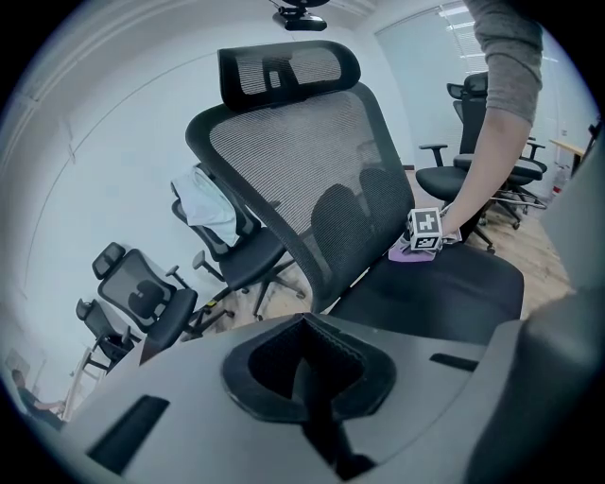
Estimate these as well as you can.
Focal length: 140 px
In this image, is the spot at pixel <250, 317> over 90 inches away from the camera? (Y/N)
N
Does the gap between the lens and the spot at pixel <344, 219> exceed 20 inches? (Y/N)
N
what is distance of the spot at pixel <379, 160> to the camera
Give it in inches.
13.2 inches
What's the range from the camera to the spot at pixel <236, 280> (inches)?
30.7 inches
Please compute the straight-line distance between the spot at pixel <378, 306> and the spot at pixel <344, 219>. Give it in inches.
10.2 inches
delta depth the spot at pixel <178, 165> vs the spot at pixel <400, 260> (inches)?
17.0 inches
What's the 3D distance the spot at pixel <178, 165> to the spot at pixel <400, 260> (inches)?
61.0 inches
